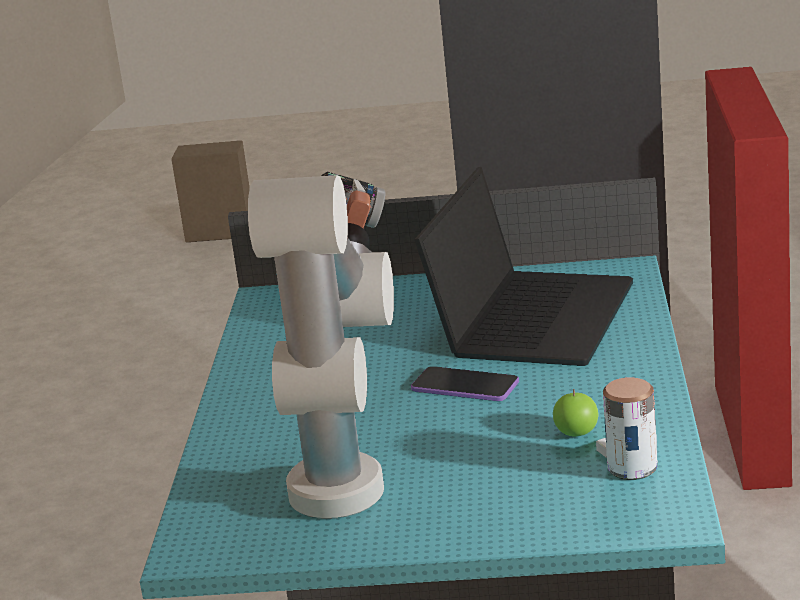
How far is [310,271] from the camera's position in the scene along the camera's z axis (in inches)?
82.12

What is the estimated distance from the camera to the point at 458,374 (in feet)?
8.297

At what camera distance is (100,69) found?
23.741ft

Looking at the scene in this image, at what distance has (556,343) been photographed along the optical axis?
2583 mm

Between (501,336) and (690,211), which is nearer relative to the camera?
(501,336)

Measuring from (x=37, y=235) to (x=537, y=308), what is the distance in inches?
144.42

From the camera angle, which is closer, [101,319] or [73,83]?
[101,319]

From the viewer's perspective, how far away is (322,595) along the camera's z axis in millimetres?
3275

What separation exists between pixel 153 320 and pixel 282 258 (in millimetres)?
3203

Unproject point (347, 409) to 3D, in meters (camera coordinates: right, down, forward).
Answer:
(-0.068, 0.141, 2.158)

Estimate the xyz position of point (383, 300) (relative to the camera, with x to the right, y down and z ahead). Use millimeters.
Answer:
(-21, 1, 2175)

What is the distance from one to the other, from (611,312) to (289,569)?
2.633 feet

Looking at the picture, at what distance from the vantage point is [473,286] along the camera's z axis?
2691mm

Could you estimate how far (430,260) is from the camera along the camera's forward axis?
2558 mm

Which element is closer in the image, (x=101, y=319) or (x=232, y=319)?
(x=232, y=319)

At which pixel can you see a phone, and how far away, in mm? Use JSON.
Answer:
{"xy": [465, 383], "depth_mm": 2499}

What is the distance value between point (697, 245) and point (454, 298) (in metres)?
2.841

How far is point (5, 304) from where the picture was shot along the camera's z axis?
5472mm
